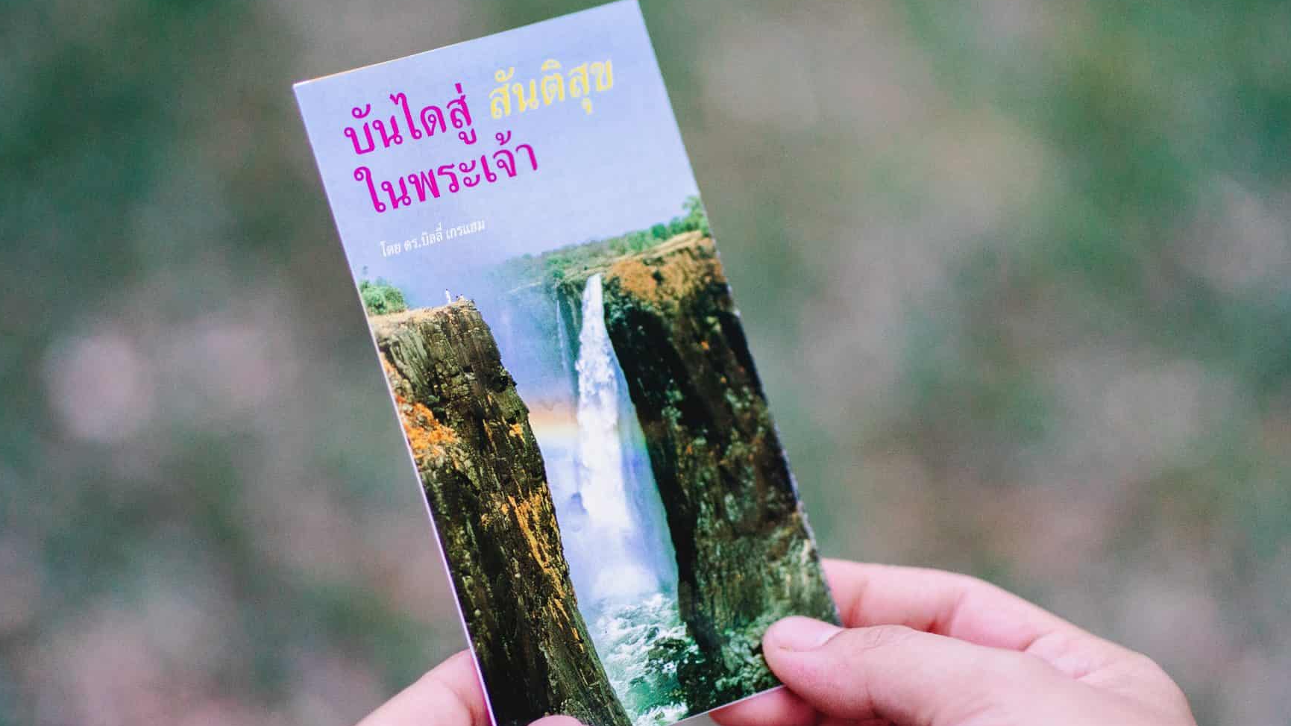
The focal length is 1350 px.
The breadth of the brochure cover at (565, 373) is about 0.067 m.
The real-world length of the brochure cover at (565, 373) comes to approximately 0.135 m.
